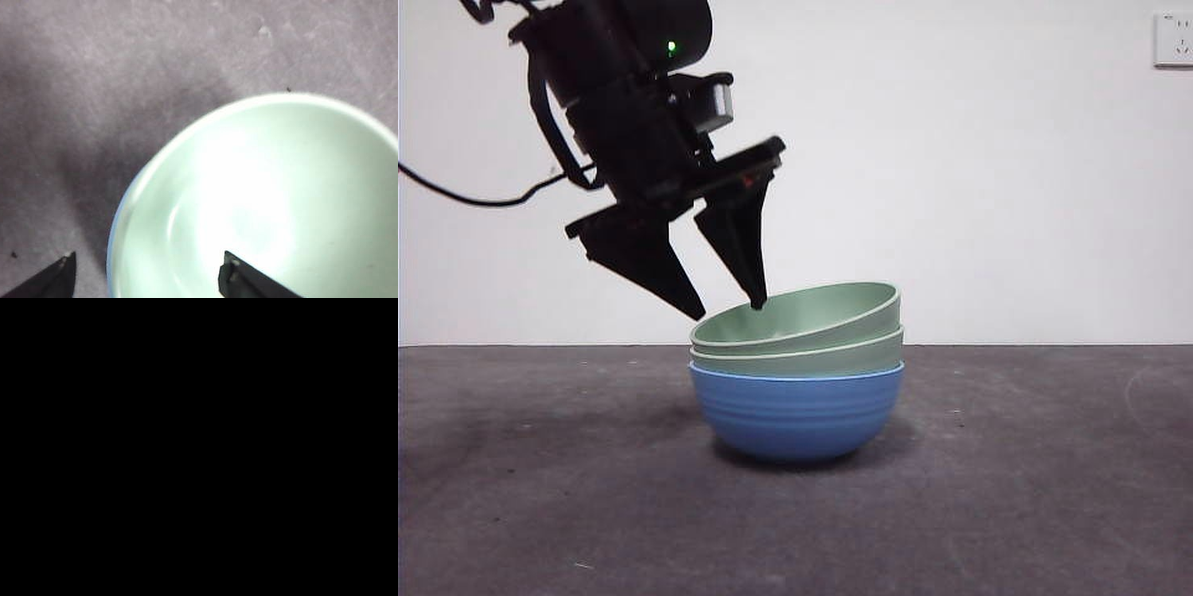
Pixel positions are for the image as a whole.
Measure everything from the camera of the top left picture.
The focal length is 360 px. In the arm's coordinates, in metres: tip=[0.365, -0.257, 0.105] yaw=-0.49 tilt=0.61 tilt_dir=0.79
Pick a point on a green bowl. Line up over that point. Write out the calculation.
Green bowl: pixel (270, 238)
Where the gripper would land: (130, 266)
Gap right in the picture ≈ 0.094 m
Gap up in the picture ≈ 0.017 m
Picture right, in the arm's axes = (cos(yaw), sin(yaw)) = (cos(-0.49), sin(-0.49)) = (0.882, -0.471)
Picture up, in the arm's axes = (-sin(yaw), cos(yaw)) = (0.471, 0.882)
Move = gap right · picture right + gap up · picture up = 0.094 · (0.882, -0.471) + 0.017 · (0.471, 0.882) = (0.091, -0.029) m
Target = tip + move = (0.365, -0.257) + (0.091, -0.029) = (0.456, -0.286) m
Distance to move = √(0.091² + (-0.029)²) = 0.096 m
Already lined up (within 0.02 m)? 0.096 ≥ 0.02, so no
